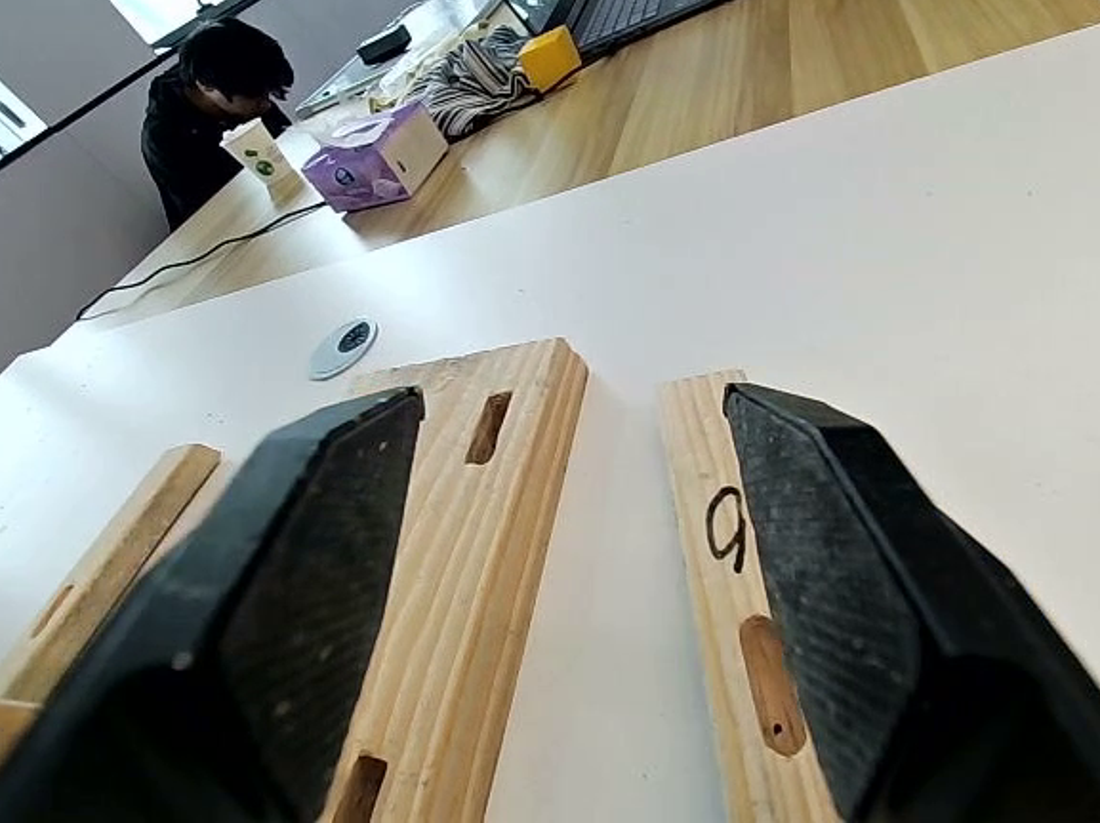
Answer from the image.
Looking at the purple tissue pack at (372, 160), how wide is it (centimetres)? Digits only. 9.0
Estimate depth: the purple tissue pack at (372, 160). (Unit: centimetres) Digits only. 57.1
